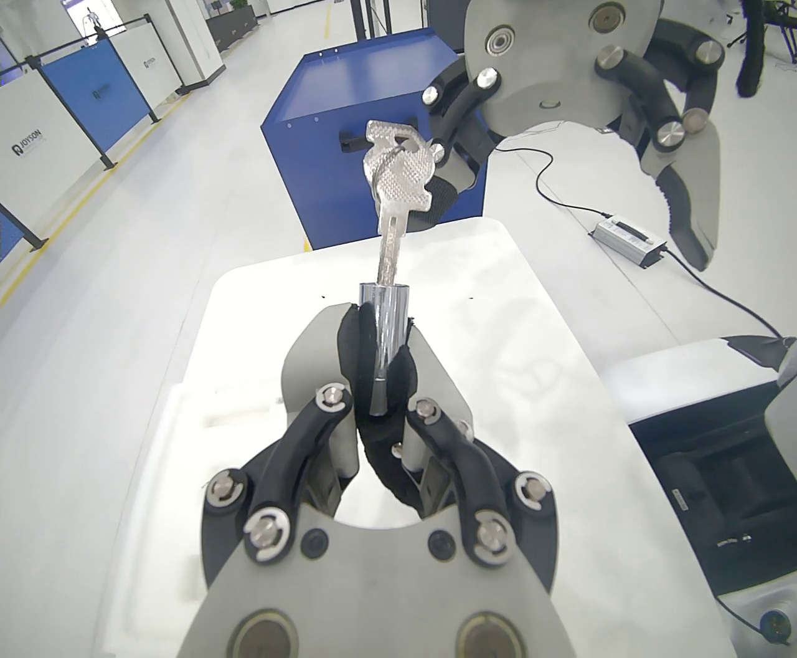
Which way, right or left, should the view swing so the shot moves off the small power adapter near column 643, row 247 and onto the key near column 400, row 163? left
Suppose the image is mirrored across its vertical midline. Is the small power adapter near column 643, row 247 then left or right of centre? left
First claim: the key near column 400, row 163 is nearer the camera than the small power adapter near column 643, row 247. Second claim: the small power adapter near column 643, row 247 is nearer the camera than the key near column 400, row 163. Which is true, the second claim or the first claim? the first claim
